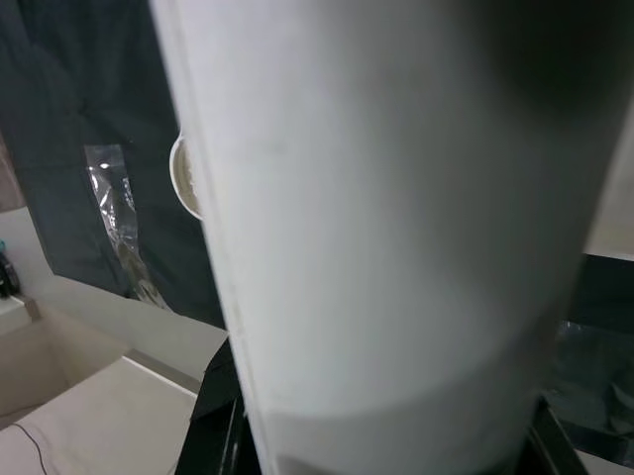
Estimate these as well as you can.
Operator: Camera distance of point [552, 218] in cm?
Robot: about 6 centimeters
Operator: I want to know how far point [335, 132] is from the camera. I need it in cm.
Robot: about 4 centimeters
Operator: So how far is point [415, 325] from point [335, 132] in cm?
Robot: about 3 centimeters
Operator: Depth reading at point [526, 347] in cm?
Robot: about 6 centimeters
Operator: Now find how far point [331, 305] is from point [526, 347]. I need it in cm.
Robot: about 3 centimeters
